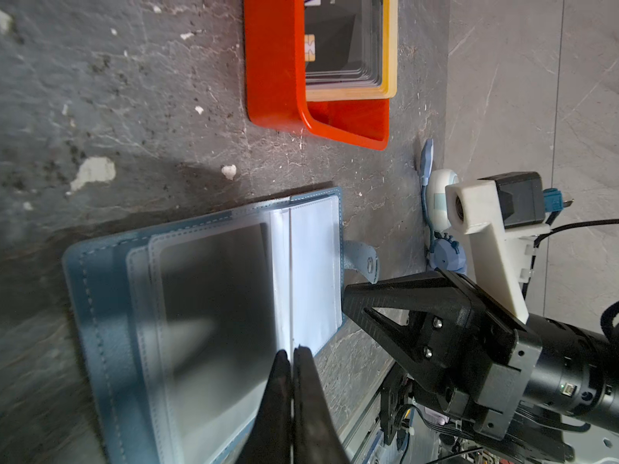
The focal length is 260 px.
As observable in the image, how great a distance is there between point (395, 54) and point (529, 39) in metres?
0.581

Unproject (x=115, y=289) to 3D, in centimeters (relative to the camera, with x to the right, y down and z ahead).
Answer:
(-6.1, 1.7, 7.9)

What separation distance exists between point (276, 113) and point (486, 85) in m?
0.647

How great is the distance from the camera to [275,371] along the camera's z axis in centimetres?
8.6

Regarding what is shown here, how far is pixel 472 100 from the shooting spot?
1.893ft

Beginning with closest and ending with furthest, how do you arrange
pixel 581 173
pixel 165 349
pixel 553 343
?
pixel 165 349, pixel 553 343, pixel 581 173

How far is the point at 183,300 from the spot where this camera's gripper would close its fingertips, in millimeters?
47

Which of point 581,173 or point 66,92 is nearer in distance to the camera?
point 66,92

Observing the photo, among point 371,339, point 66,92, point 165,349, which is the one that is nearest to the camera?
point 66,92

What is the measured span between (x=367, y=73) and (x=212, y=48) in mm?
74

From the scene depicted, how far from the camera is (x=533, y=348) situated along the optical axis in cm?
15.1

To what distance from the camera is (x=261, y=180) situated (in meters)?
0.136

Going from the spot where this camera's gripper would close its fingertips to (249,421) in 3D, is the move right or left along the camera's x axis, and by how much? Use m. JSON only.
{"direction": "left", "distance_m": 0.024}

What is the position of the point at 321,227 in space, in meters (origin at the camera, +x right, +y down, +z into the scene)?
(0.007, -0.004, 0.170)

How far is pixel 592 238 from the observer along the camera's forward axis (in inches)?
19.62

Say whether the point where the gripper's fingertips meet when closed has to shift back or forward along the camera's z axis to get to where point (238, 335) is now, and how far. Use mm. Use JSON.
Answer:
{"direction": "forward", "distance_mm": 24}

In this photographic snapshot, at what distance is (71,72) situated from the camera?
0.230 feet

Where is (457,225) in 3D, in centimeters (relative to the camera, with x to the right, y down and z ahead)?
(10.5, -0.5, 19.2)

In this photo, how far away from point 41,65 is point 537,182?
233 millimetres

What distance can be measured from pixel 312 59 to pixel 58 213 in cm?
11.5

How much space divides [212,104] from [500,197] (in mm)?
173

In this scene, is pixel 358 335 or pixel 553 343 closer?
pixel 553 343

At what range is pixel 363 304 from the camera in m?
0.200

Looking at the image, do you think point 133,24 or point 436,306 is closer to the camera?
point 133,24

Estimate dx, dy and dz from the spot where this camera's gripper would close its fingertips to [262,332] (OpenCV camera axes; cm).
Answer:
(-1.8, 0.1, 3.7)

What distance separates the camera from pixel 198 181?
10.6 cm

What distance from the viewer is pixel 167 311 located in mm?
92
